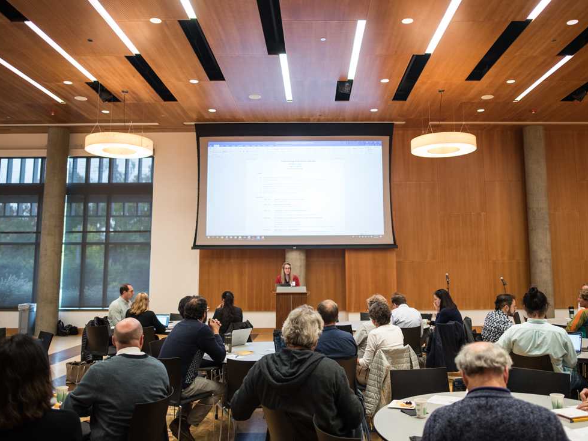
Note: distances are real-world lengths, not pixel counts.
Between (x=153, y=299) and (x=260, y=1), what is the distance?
298 inches

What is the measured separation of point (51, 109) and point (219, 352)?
824 centimetres

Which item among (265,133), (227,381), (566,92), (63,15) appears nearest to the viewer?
(227,381)

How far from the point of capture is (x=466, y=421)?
1.56 metres

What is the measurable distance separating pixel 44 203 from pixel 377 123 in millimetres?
8042

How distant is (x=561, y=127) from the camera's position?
11.4m

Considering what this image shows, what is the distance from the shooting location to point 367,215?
1073cm

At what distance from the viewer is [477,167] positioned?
11525mm

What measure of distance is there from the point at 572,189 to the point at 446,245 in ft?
11.1

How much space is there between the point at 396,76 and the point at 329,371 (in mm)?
6796

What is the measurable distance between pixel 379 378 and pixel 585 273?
9.77m

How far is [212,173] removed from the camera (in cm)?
1079

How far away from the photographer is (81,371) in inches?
251

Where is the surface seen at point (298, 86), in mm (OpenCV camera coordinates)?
(78, -2469, 8711)

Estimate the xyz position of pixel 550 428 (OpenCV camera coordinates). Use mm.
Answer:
(820, 665, 1505)

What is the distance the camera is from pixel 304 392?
2.53 metres

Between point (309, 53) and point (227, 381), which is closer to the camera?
point (227, 381)

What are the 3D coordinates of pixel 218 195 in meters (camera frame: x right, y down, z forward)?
(-1.71, -0.57, 10.76)

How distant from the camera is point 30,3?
5987mm

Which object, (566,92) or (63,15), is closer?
(63,15)

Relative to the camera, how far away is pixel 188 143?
11688mm

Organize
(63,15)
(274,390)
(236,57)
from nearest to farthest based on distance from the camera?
(274,390) < (63,15) < (236,57)

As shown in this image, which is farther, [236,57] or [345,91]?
[345,91]
